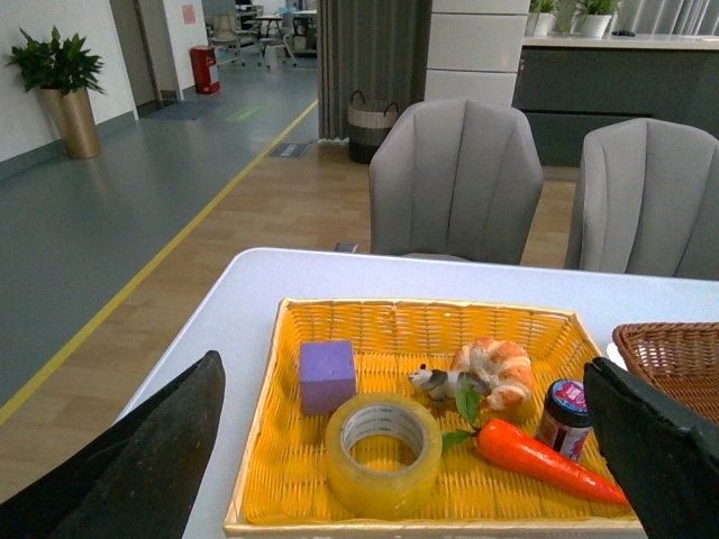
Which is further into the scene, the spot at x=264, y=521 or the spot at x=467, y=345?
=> The spot at x=467, y=345
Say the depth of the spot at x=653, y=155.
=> 95.0 cm
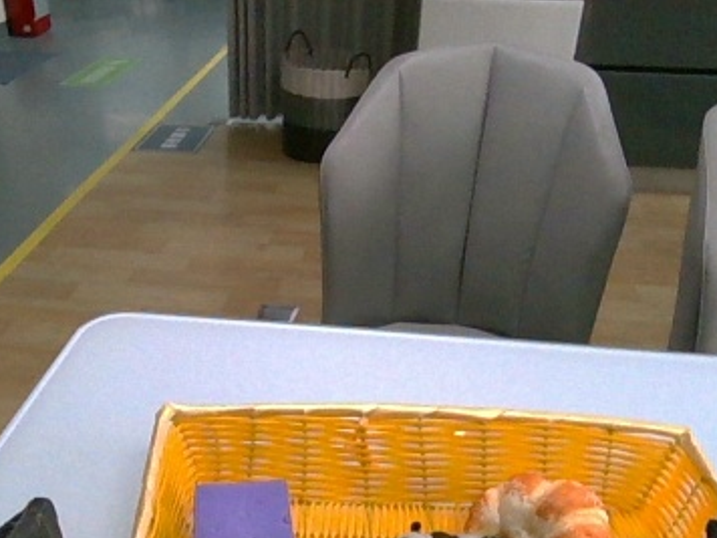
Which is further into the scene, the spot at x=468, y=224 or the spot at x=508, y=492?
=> The spot at x=468, y=224
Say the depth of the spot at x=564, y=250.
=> 106.9 cm
